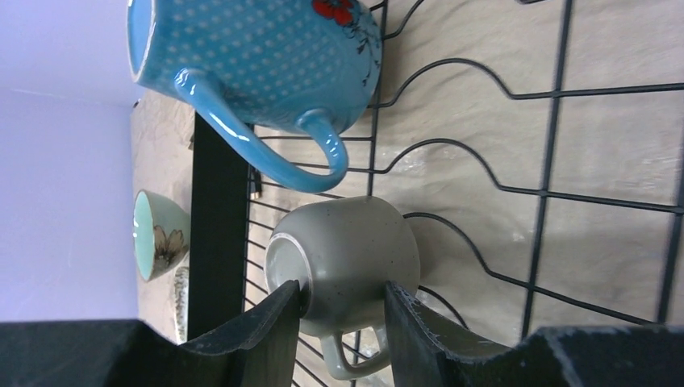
**Question:** Estimate how far the surface at (x=553, y=74) lies from the small grey mug at (x=356, y=254) in the physical scene. (Use 'None' if it's out of view.)
**Answer:** 9.8cm

**Question:** Could you work out the distance between the surface at (x=88, y=290) and the surface at (x=124, y=263)?
**Answer:** 8.5cm

**Question:** Along the viewing direction, how far away is the blue cup at (x=259, y=56)? (Use 'None' if it's out of view.)
**Answer:** 14.5cm

**Question:** the depth at the surface at (x=642, y=309)?
**Answer:** 10.8cm

